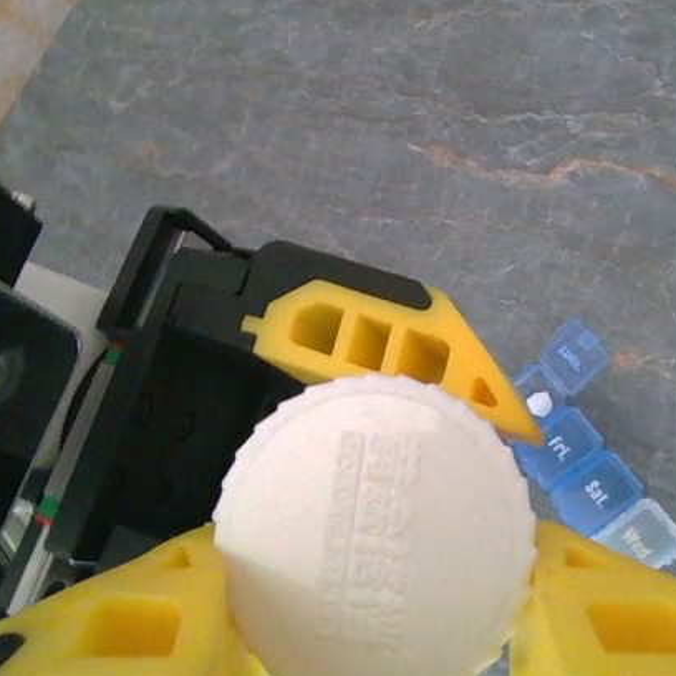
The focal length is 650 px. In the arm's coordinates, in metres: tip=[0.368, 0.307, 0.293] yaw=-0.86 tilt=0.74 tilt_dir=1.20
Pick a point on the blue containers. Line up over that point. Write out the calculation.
Blue containers: at (592, 464)
Where the gripper would land: (390, 564)
Offset right in the image ≈ 0.002 m
Offset up in the image ≈ 0.008 m
Image right, in the arm's axes = (cos(yaw), sin(yaw)) = (cos(-0.86), sin(-0.86)) = (0.652, -0.758)
Image up, in the arm's axes = (-sin(yaw), cos(yaw)) = (0.758, 0.652)
Move = offset right × image right + offset up × image up = 0.002 × (0.652, -0.758) + 0.008 × (0.758, 0.652) = (0.007, 0.004) m
Target = tip + move = (0.368, 0.307) + (0.007, 0.004) = (0.375, 0.311) m
Distance to move = √(0.007² + 0.004²) = 0.008 m
Lined up before the move (within 0.02 m)? 0.008 < 0.02, so yes
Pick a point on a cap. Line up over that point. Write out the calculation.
Cap: at (375, 544)
Where the gripper would land: (390, 564)
Offset right in the image ≈ 0.005 m, ignoring height (the point only appears left of the landing spot because of the viewpoint)
Offset up in the image ≈ 0.005 m
Image right, in the arm's axes = (cos(yaw), sin(yaw)) = (cos(-0.86), sin(-0.86)) = (0.652, -0.758)
Image up, in the arm's axes = (-sin(yaw), cos(yaw)) = (0.758, 0.652)
Move = offset right × image right + offset up × image up = 0.005 × (0.652, -0.758) + 0.005 × (0.758, 0.652) = (0.007, -0.001) m
Target = tip + move = (0.368, 0.307) + (0.007, -0.001) = (0.375, 0.306) m
Distance to move = √(0.007² + (-0.001)²) = 0.007 m
Lined up before the move (within 0.02 m)? 0.007 < 0.02, so yes
